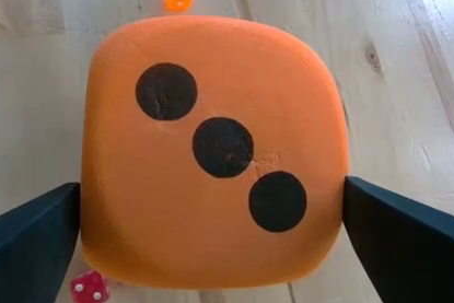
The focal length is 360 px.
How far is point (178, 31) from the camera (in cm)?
10.4
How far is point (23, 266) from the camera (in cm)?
7.5
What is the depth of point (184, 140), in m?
0.10
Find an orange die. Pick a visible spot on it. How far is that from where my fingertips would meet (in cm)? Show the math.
Where the fingertips would meet: at (220, 200), depth: about 10.9 cm
Orange die: at (212, 153), depth: about 10.0 cm
Forward = object depth - fingertip depth = 10.0 - 10.9 = -0.9 cm
Right of the fingertips: about -0.3 cm
Down from the fingertips: about -1.5 cm
Straight-line distance = sqrt(forward^2 + right^2 + down^2) = sqrt((-0.9)^2 + (-0.3)^2 + (-1.5)^2) = 1.8 cm
